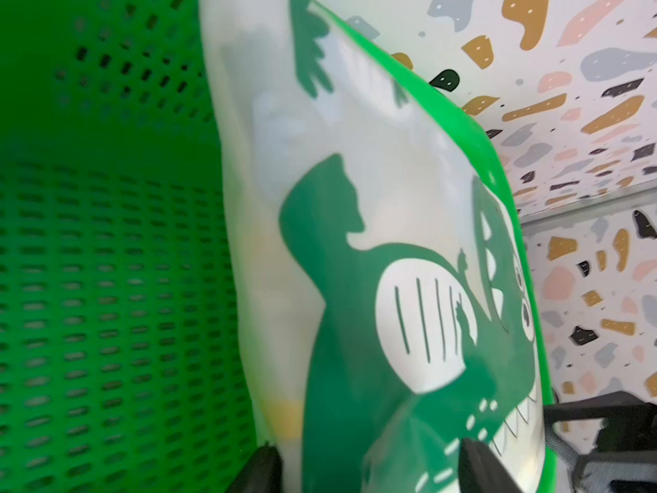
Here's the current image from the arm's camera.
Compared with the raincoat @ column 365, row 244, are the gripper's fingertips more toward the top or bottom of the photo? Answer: bottom
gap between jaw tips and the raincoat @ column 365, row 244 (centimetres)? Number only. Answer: 5.0
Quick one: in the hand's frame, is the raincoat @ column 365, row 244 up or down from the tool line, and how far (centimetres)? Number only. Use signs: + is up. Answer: 4.8
